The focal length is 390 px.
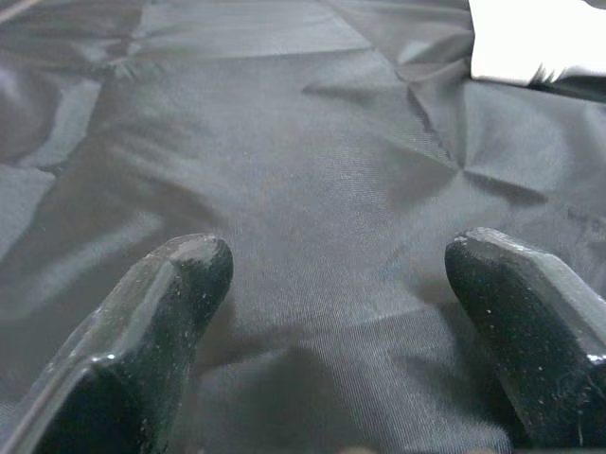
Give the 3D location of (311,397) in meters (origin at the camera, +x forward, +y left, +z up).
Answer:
(0.096, -0.001, -0.042)

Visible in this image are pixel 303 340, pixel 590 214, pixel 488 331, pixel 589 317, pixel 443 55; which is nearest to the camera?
pixel 589 317

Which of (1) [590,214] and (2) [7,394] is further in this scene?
(1) [590,214]

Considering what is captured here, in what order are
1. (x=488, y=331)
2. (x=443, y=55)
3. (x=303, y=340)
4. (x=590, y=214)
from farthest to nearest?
(x=443, y=55)
(x=590, y=214)
(x=303, y=340)
(x=488, y=331)

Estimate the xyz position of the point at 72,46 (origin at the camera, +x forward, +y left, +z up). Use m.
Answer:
(0.337, 0.210, 0.165)

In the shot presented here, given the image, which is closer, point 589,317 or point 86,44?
point 589,317

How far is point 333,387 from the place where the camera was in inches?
3.82

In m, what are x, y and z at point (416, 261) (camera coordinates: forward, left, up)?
(0.129, -0.036, -0.010)

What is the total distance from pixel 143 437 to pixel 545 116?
0.246 m

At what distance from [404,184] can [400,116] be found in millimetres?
74

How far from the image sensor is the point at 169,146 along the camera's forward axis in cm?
20.8

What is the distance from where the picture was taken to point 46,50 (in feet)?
1.084

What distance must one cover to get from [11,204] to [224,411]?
0.150m

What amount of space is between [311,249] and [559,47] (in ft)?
0.768

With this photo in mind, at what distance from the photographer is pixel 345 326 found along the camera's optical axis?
0.359ft

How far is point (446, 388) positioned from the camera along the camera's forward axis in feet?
0.310

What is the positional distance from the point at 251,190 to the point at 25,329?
0.095m

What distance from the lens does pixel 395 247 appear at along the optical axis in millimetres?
136

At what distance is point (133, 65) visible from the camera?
298 millimetres

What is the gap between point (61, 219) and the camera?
0.530ft

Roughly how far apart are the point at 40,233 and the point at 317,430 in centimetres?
13.8

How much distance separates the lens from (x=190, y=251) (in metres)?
0.083

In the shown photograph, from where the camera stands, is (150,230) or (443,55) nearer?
(150,230)
